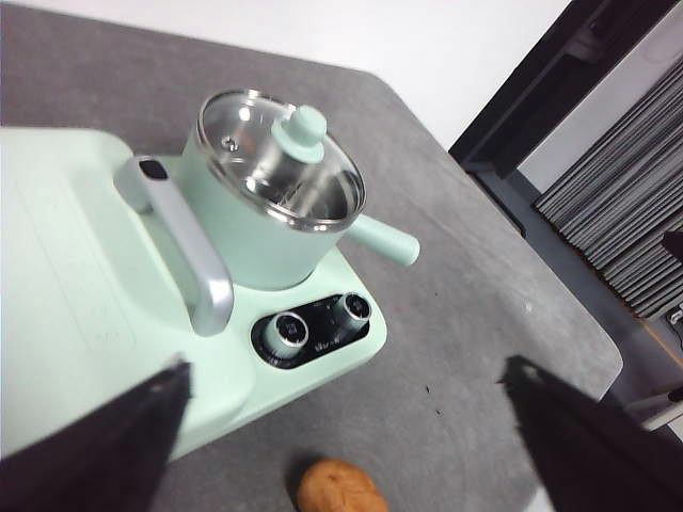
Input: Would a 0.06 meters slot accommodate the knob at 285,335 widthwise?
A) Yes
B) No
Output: A)
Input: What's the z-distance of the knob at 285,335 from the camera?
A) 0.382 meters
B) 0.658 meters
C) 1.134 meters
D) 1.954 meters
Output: A)
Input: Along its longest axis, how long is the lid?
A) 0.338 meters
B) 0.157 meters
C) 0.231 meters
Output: B)
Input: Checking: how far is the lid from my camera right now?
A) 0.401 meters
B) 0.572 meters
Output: A)
